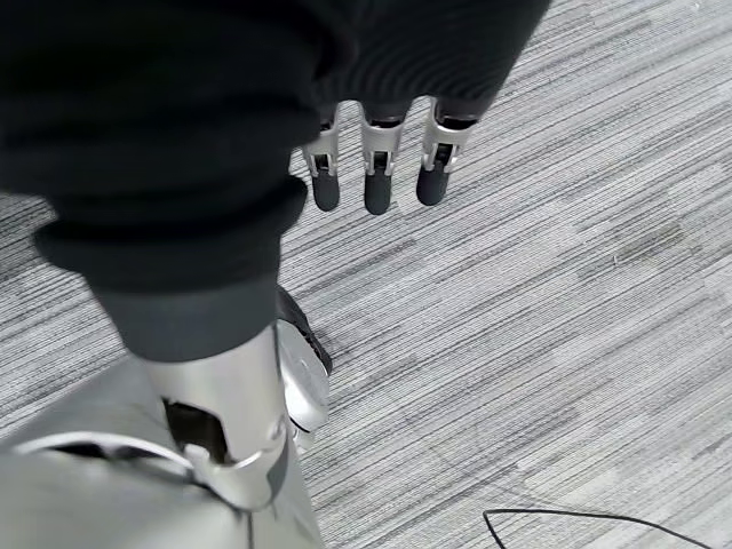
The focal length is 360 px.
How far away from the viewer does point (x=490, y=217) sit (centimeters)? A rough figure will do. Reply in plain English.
In camera coordinates, point (x=490, y=217) has a depth of 62 centimeters.
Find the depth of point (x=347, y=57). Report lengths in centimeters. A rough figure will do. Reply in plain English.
From where the picture was taken, point (x=347, y=57) is about 6 centimeters away.
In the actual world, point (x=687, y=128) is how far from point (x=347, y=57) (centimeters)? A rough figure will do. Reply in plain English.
The straight-line distance between point (x=687, y=128) and point (x=347, y=57) is 89 centimeters.
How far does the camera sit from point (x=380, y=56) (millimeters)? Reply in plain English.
Point (x=380, y=56) sits 63 millimeters from the camera.
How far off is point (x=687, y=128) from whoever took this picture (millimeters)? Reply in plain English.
Along the camera's viewing axis, point (x=687, y=128) is 654 millimeters out.
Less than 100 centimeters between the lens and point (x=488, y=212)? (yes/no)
yes
